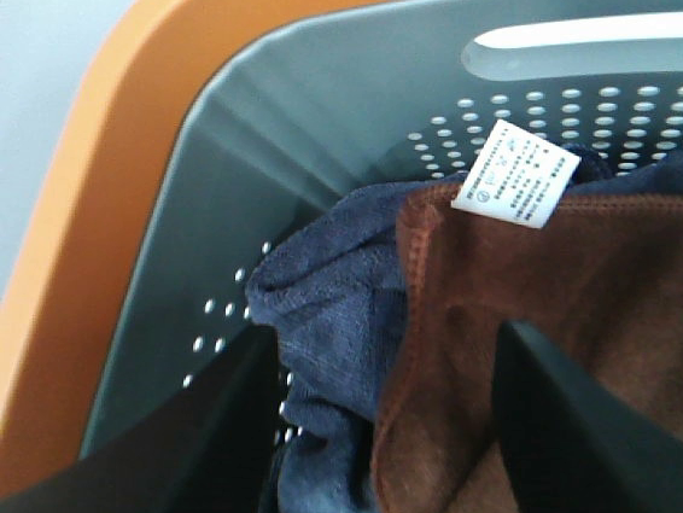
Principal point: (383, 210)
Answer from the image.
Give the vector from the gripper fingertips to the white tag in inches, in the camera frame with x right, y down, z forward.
(1.5, -1.7, 2.3)
